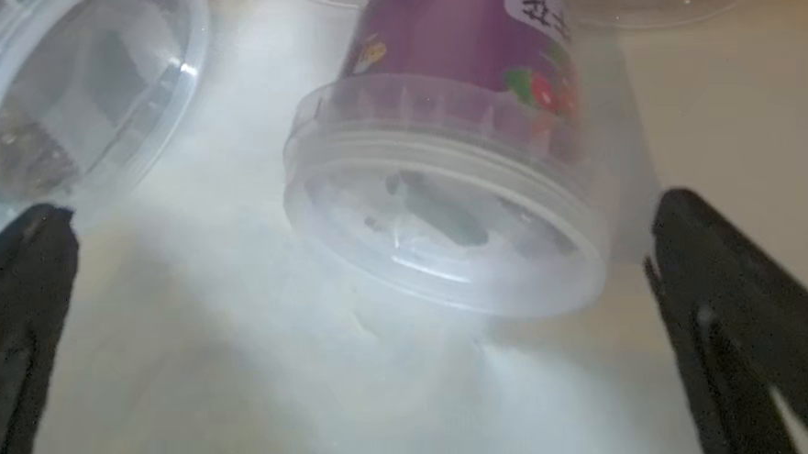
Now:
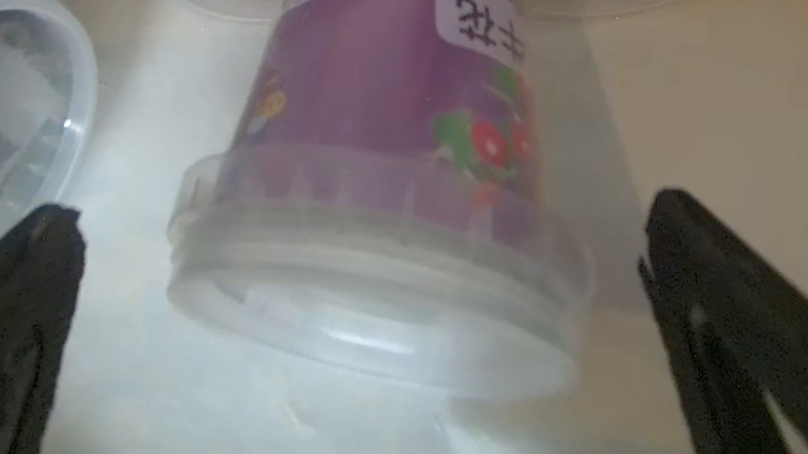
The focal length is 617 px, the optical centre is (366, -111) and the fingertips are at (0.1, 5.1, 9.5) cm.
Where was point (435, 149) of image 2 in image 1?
[504, 91]
